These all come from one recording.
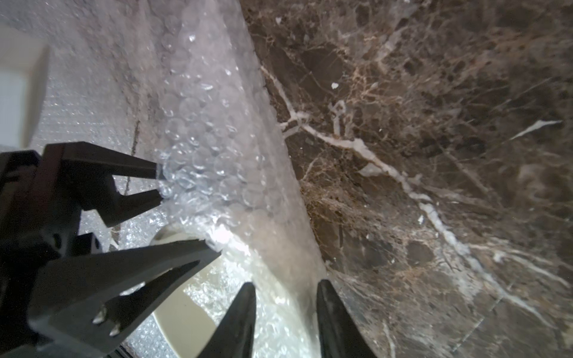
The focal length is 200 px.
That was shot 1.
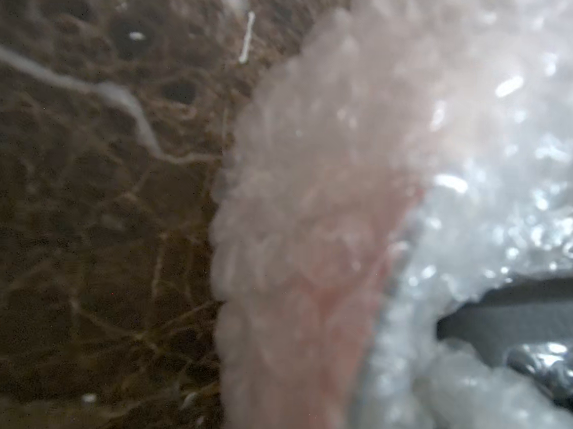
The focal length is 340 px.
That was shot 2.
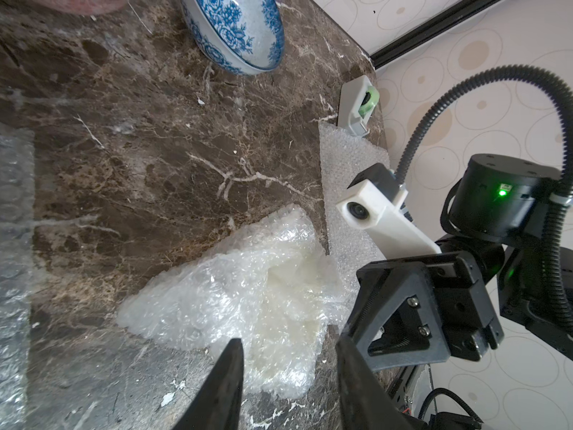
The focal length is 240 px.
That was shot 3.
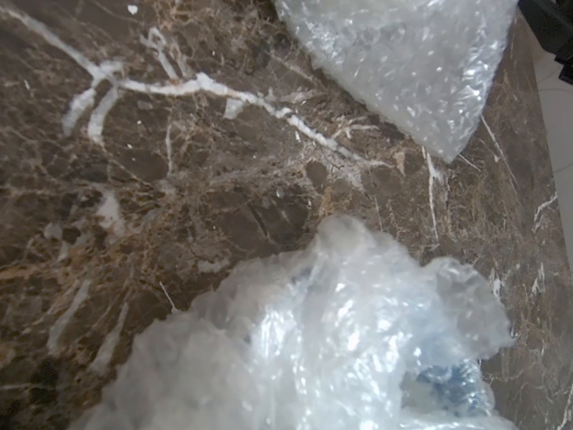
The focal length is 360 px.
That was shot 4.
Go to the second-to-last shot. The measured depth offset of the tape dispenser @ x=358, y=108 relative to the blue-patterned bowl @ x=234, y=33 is 6.9 inches.
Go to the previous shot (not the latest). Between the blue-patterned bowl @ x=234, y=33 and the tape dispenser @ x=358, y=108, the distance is 10.3 inches.
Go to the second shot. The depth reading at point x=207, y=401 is 3.4 inches.
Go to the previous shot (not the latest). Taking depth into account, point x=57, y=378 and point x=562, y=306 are 13.9 inches apart.
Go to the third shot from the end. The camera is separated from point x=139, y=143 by 3.1 inches.
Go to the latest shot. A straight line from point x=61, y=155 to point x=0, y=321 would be 2.1 inches long.
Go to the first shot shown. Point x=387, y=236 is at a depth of 5.3 inches.
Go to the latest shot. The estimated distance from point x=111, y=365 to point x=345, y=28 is 6.5 inches.
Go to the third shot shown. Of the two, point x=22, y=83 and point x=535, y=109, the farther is point x=535, y=109.
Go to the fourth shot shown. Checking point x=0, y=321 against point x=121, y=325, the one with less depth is point x=0, y=321.
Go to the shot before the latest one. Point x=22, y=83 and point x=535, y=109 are 31.5 inches apart.
